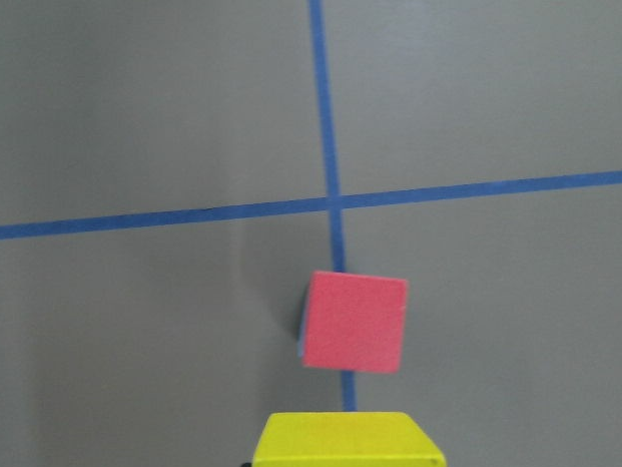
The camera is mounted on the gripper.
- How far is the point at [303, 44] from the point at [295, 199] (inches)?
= 4.8
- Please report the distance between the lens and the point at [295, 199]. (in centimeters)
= 35.3
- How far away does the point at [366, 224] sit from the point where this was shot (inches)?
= 13.9
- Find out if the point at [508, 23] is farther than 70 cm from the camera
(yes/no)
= No
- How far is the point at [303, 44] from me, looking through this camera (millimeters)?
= 361
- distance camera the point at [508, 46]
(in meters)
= 0.364
